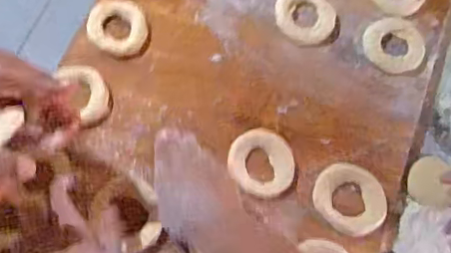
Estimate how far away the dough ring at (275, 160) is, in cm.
65.3
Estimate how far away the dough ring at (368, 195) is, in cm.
64.8
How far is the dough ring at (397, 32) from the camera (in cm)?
72.3
